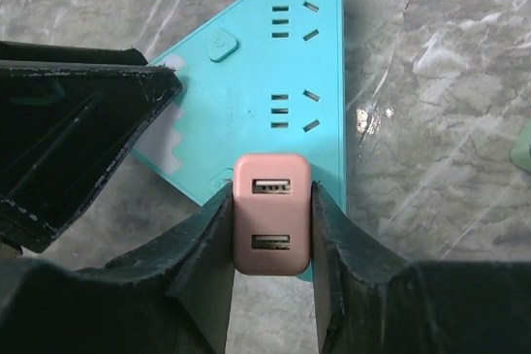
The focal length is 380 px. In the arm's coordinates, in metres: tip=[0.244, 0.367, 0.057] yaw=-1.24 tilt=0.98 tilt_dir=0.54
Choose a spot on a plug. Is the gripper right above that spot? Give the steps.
Plug: pixel (272, 226)
Going straight down, the gripper lands at: (273, 194)
Error right in the image ≈ 0.006 m
Error up in the image ≈ -0.010 m
Image right, in the arm's axes = (cos(yaw), sin(yaw)) = (cos(-1.24), sin(-1.24)) = (0.325, -0.946)
Image up, in the arm's axes = (-sin(yaw), cos(yaw)) = (0.946, 0.325)
Move = error right * image right + error up * image up = 0.006 * (0.325, -0.946) + (-0.010) * (0.946, 0.325) = (-0.008, -0.009) m
Target = tip + move = (0.244, 0.367) + (-0.008, -0.009) = (0.236, 0.358) m
Distance to move = sqrt((-0.008)^2 + (-0.009)^2) = 0.012 m
Lined up (within 0.02 m)? 0.012 < 0.02, so yes
